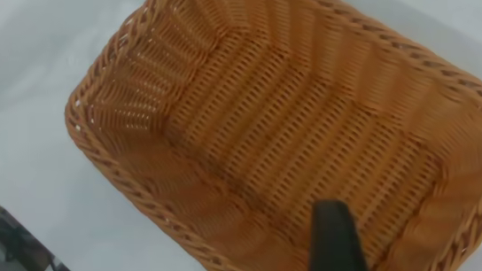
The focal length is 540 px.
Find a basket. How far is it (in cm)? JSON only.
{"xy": [298, 143], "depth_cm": 44.3}
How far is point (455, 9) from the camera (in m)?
0.454
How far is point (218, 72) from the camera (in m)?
0.478
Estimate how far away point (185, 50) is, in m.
0.470
